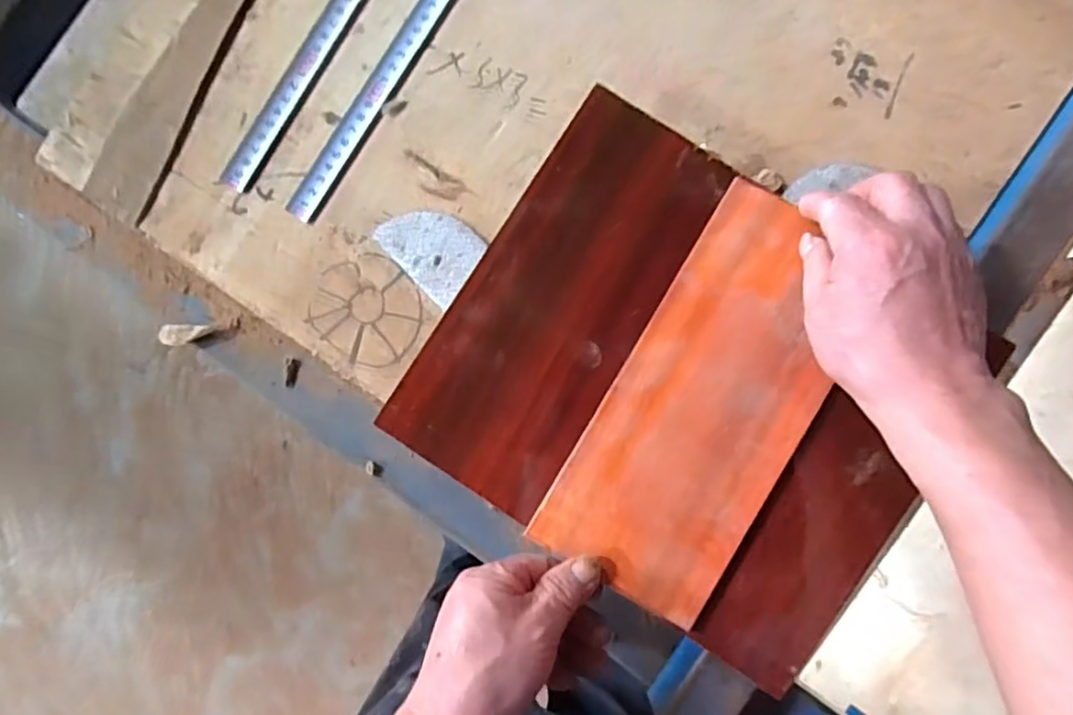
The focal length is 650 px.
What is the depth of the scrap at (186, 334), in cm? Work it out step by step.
Opposite edges: (157, 333), (213, 333)
Actual size ~ 3.9 cm
Size in pixels = 213 - 157 = 56 px
Distance = focal length * actual size / size in pixels = 650 * 3.9 / 56 = 45.3 cm
